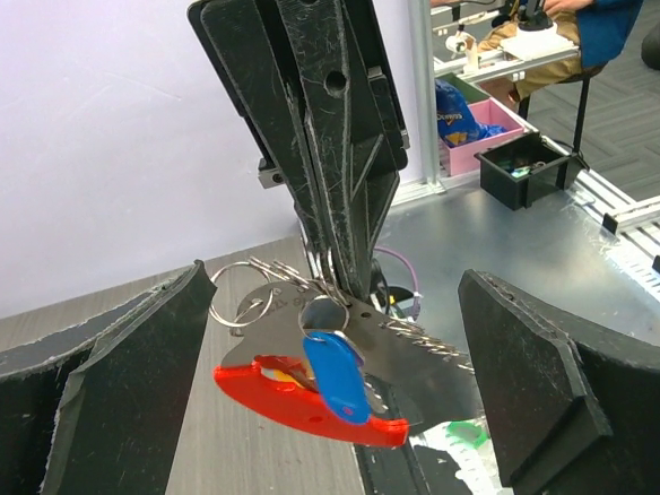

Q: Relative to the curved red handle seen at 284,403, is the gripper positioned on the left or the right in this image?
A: Right.
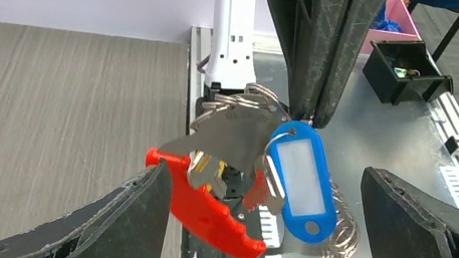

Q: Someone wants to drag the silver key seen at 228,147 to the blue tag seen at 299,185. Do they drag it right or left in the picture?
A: Right.
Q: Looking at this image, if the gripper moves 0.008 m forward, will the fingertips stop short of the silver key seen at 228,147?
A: Yes.
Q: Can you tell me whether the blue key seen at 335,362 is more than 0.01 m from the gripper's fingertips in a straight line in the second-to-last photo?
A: Yes.
